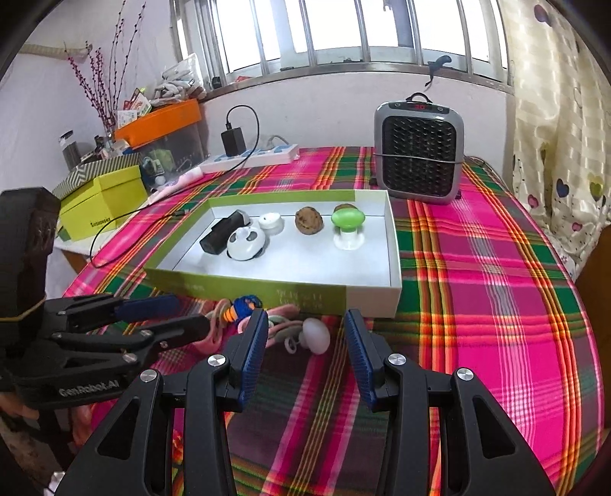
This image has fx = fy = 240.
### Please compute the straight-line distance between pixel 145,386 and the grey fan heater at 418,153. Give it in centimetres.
That's roughly 31.4 cm.

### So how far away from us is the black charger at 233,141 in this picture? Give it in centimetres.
The depth is 49.0 cm.

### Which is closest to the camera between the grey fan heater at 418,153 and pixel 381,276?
Pixel 381,276 sits closer.

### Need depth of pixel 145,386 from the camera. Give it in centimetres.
It's about 5.6 cm away.

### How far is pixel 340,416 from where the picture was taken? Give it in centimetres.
It's roughly 11.8 cm from the lens.

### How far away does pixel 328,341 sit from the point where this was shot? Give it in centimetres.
It's about 14.7 cm away.

